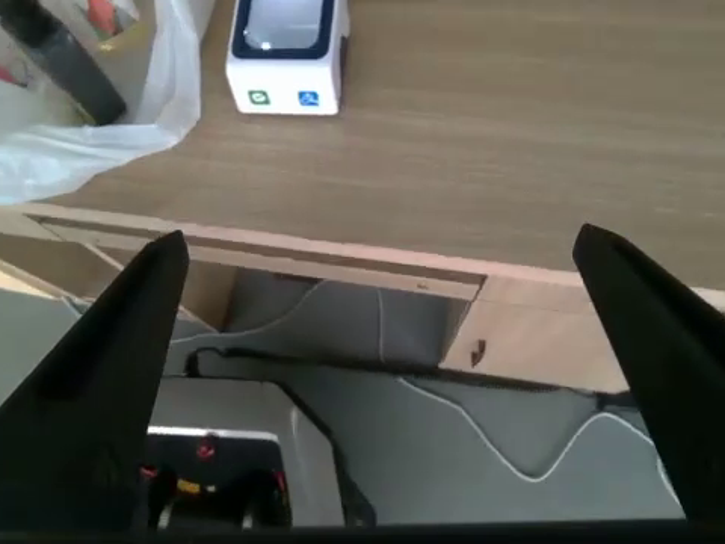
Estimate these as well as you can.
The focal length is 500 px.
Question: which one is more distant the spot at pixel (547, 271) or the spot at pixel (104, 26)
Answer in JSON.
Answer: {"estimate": "spot at pixel (104, 26)"}

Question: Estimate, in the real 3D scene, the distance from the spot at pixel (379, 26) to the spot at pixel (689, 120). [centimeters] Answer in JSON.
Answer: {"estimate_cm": 30.0}

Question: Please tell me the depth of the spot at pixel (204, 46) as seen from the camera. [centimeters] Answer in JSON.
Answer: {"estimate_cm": 50.3}

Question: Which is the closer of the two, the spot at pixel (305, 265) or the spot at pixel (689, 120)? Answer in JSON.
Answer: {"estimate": "spot at pixel (689, 120)"}

